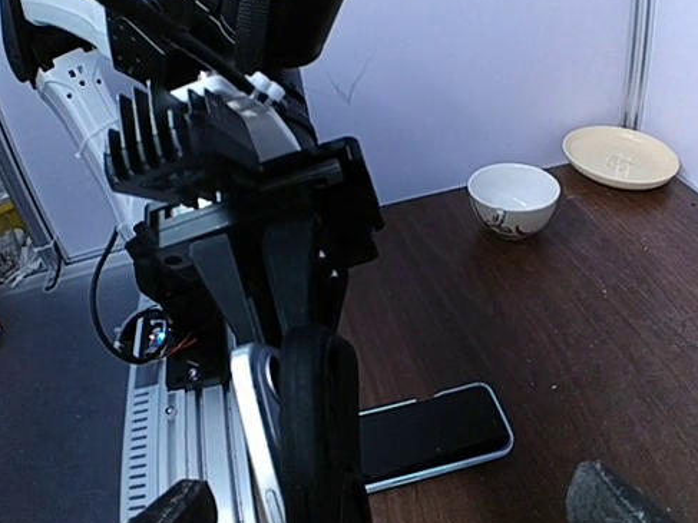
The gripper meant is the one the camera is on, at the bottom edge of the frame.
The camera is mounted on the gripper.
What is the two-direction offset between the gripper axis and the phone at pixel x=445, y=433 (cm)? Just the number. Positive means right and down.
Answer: +4.9, +21.9
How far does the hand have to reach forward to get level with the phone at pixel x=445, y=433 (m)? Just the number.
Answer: 0.228
